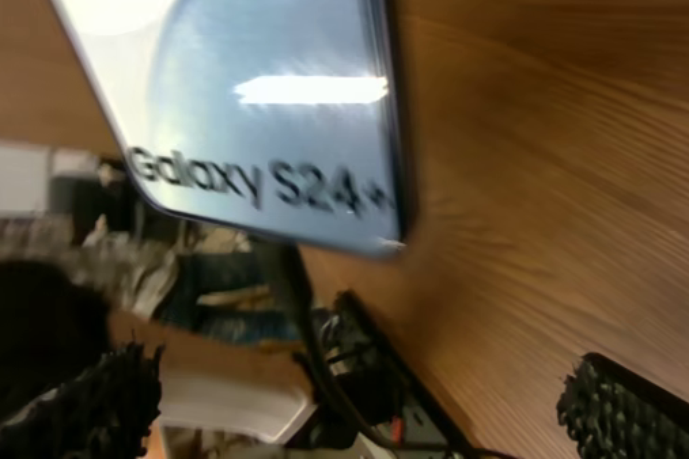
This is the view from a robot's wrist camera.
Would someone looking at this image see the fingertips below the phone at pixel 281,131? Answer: yes
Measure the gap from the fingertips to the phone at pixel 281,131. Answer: approx. 5.4 cm
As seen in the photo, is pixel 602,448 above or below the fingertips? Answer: below
